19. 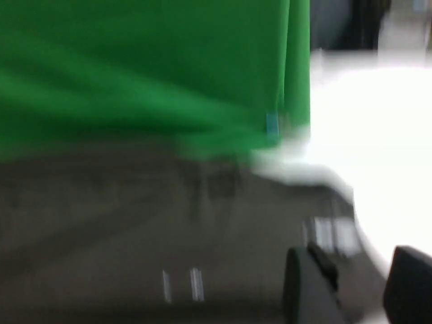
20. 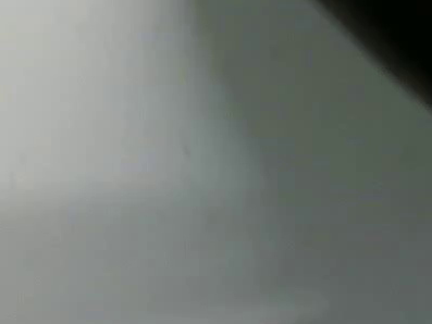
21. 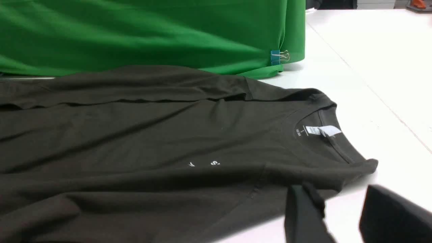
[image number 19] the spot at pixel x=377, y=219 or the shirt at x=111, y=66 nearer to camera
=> The spot at pixel x=377, y=219.
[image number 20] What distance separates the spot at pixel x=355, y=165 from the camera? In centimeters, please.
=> Roughly 19.4 centimeters.
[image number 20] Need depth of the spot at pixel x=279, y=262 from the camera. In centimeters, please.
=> Roughly 19.6 centimeters.
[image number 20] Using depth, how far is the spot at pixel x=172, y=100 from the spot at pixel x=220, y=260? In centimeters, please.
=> Roughly 3.3 centimeters.
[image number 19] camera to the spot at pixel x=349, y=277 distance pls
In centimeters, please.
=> Roughly 43.1 centimeters.
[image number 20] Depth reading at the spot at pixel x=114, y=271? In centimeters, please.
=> Roughly 19.2 centimeters.
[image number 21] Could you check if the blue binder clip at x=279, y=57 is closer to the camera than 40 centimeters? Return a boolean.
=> False
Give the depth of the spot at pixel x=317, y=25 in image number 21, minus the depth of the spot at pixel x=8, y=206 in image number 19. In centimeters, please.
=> 45.7 centimeters.
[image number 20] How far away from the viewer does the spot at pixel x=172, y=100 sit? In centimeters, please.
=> Roughly 18.7 centimeters.
